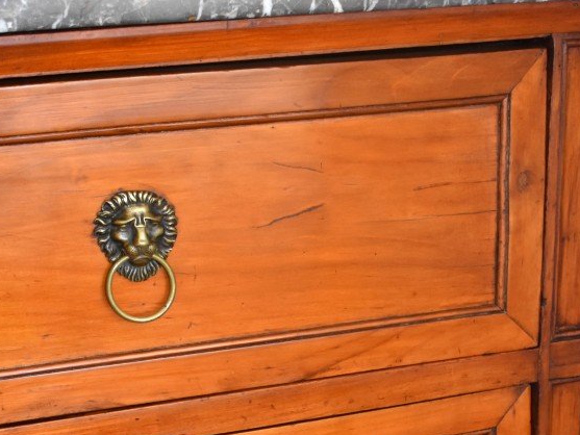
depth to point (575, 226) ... 4.8 ft
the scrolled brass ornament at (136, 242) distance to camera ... 4.4 ft
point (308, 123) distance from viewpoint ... 4.5 ft
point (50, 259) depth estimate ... 4.4 ft
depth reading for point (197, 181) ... 4.4 ft
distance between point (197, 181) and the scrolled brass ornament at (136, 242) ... 0.2 ft
